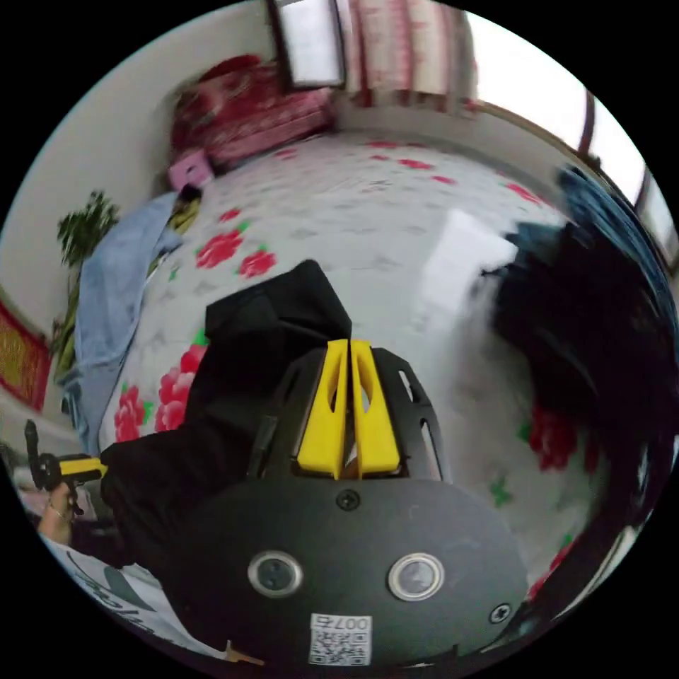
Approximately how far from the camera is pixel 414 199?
1.426 feet

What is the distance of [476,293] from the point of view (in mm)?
293

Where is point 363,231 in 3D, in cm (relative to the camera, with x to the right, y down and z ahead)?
(4.7, -24.4, 37.6)

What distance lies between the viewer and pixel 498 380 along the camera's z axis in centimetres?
23.1

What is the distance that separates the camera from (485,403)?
221 millimetres

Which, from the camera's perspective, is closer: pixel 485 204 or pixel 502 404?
pixel 502 404

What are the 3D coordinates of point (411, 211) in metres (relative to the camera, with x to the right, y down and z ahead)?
(0.173, -0.335, 0.405)

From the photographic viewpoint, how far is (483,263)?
32.3cm

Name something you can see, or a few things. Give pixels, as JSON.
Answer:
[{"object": "red wall hanging", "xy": [21, 357]}, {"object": "matching sticker", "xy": [339, 639]}]

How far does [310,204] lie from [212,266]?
0.985 feet

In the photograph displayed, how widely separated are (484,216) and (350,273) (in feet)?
1.523

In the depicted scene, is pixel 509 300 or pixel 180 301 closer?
pixel 509 300

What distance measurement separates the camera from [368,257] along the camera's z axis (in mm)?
341

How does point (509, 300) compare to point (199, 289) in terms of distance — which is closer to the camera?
point (509, 300)

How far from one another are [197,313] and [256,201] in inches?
17.22

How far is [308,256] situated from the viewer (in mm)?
355

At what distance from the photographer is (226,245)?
410 millimetres

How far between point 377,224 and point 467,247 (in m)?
0.204
